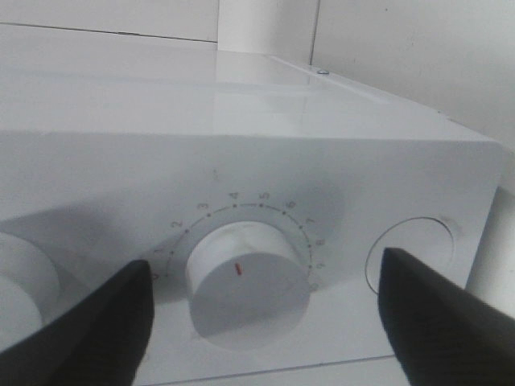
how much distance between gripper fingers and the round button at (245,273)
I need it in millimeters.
approx. 8 mm

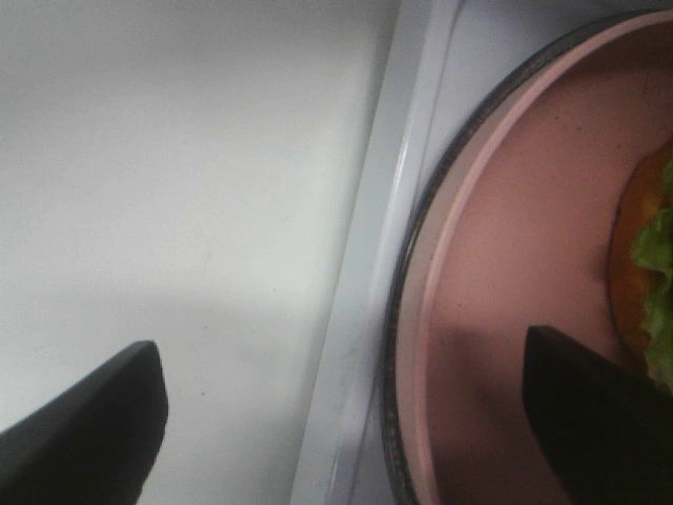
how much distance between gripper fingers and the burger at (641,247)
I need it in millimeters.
approx. 94 mm

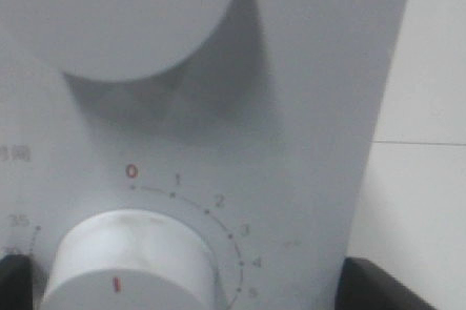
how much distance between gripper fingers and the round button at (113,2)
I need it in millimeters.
approx. 72 mm

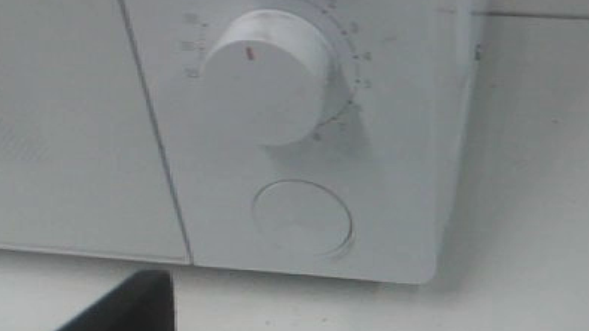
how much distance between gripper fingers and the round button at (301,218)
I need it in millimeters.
approx. 143 mm

